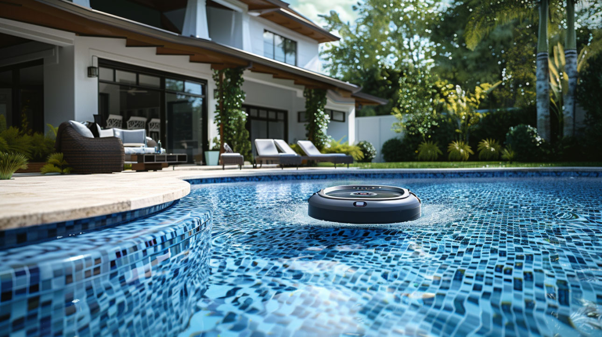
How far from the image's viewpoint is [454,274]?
2227mm

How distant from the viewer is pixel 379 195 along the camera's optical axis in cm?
382

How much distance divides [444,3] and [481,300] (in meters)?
28.8

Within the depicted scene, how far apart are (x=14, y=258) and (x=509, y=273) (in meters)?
2.36

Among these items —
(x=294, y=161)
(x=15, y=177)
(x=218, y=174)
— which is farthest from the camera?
(x=294, y=161)

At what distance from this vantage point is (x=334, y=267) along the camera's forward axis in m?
2.39

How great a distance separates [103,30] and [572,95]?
14680 millimetres

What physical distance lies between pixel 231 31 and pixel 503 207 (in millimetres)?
11915

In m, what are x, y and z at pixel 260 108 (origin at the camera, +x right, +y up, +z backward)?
(-1.79, 2.68, -16.94)

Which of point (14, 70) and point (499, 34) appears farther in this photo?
point (499, 34)

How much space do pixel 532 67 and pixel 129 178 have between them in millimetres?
22815

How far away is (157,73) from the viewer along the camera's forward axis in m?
11.8

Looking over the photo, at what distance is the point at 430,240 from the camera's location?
9.86 ft

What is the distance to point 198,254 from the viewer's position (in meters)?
2.37

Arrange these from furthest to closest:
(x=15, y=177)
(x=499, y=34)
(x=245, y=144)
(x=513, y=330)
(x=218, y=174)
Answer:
(x=499, y=34)
(x=245, y=144)
(x=218, y=174)
(x=15, y=177)
(x=513, y=330)

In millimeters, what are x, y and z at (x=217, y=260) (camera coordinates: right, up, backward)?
(-584, -645, -2668)

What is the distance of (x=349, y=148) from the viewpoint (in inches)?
579

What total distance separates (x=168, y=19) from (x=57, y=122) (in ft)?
19.6

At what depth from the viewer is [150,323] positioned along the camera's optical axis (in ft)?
5.59

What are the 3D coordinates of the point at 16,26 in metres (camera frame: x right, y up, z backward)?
(-6.32, 3.16, -8.42)

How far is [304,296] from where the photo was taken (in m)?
1.99

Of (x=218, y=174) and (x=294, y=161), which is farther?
(x=294, y=161)

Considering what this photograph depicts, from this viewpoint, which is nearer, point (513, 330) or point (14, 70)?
point (513, 330)
